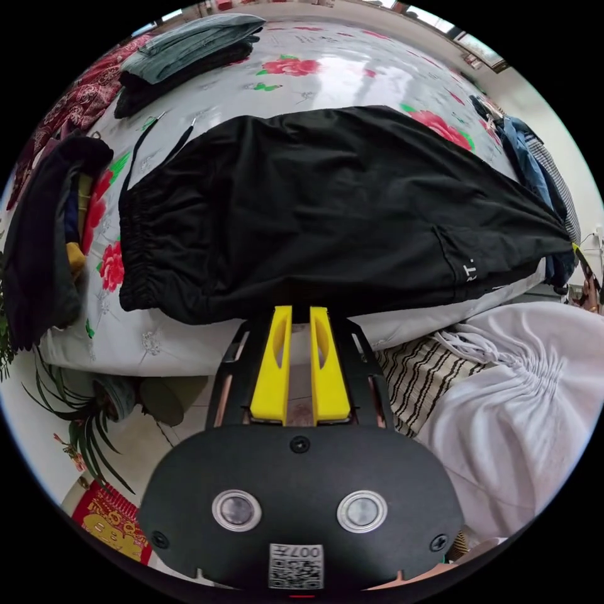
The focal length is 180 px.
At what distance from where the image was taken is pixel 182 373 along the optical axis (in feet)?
0.74

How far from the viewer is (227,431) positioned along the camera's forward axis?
1.86 inches

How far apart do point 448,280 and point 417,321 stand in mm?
78

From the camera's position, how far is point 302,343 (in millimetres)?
224

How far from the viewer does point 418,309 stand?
0.774ft

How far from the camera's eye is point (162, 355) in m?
0.21

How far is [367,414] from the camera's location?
0.06 meters

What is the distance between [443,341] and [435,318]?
2.19 inches

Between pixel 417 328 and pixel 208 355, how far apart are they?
1.044 ft

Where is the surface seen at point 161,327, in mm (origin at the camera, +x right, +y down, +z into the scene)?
(-206, 31, 206)

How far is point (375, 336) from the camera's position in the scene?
0.785 ft

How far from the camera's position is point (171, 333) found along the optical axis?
0.21 meters

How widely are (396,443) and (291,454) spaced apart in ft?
0.12

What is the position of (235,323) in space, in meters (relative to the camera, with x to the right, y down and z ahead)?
(-0.086, 0.022, 0.215)

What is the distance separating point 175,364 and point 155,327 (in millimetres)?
63

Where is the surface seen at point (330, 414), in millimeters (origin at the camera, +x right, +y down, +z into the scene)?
(11, 42, 61)

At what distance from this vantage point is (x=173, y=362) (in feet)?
0.71

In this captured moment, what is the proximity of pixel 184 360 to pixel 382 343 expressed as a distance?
29.7cm
